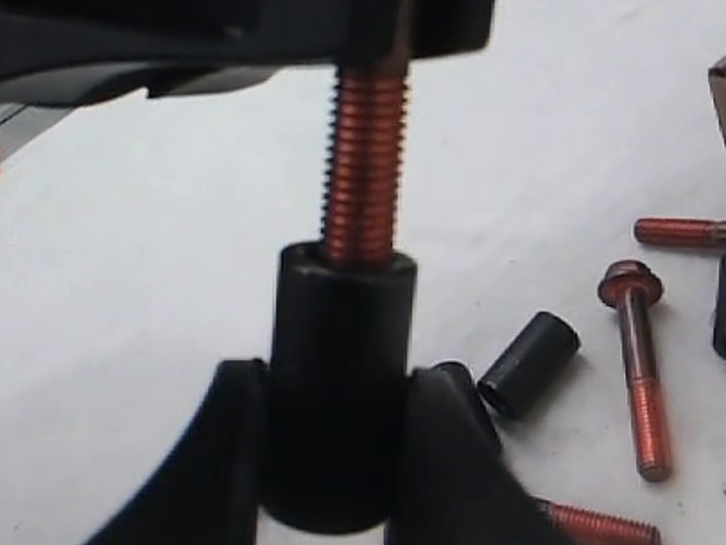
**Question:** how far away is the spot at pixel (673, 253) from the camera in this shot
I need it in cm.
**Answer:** 31.9 cm

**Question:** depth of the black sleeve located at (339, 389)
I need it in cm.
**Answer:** 11.0 cm

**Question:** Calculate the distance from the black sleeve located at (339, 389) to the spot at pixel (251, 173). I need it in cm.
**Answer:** 38.1 cm

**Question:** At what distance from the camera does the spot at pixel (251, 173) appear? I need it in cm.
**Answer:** 48.0 cm

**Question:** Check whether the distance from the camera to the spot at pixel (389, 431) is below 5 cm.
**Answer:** No

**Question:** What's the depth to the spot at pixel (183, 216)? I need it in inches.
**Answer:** 18.9 in

